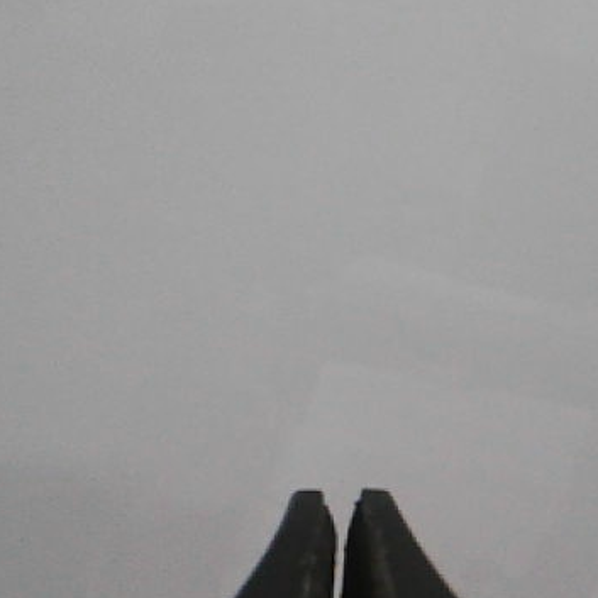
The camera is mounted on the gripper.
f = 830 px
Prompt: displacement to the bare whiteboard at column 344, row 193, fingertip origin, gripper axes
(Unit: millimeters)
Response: 2 millimetres to the right; 30 millimetres up; 95 millimetres forward

